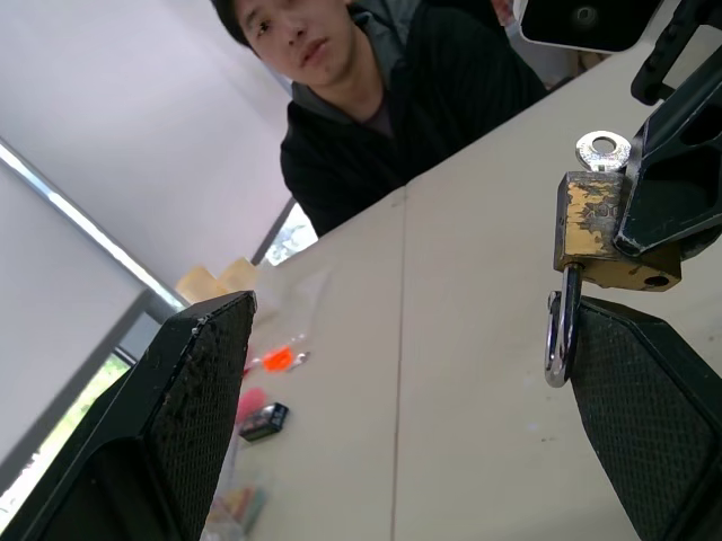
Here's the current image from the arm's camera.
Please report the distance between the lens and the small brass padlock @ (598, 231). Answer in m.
Approximately 0.092 m.
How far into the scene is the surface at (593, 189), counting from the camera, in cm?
Approximately 9.6 cm.
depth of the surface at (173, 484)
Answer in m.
Approximately 0.063 m.
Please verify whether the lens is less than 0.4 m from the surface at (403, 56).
Nope.
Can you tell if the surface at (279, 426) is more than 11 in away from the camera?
Yep.
